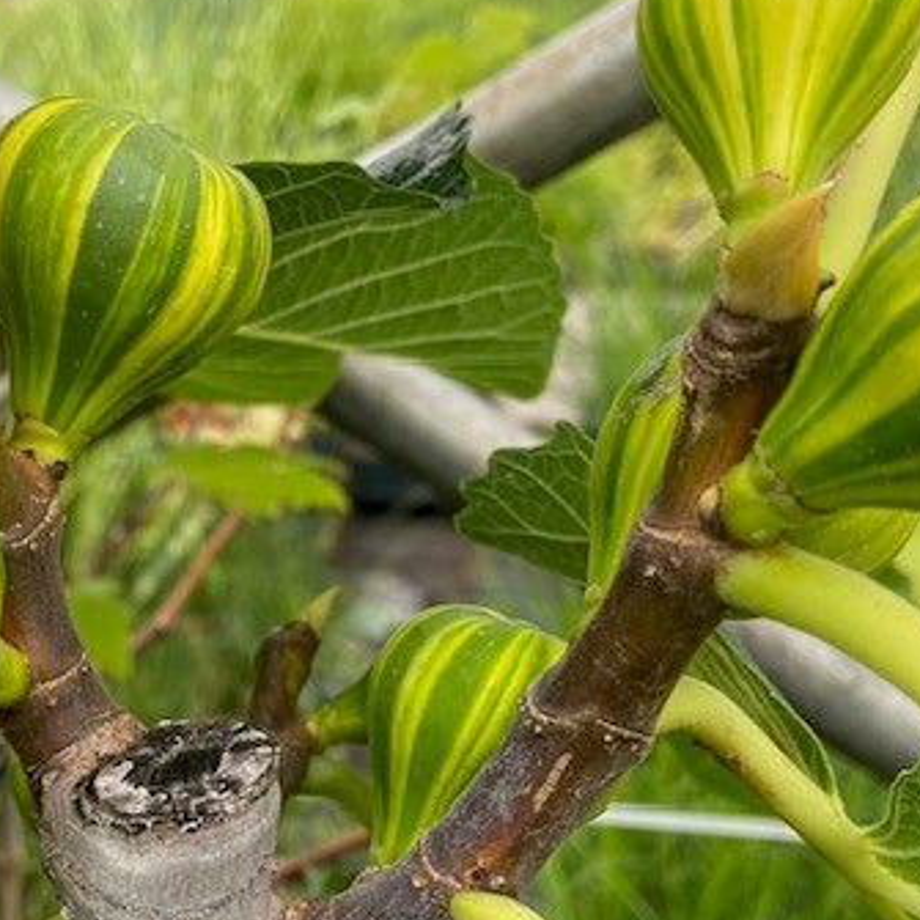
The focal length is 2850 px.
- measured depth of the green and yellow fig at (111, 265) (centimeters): 38.6
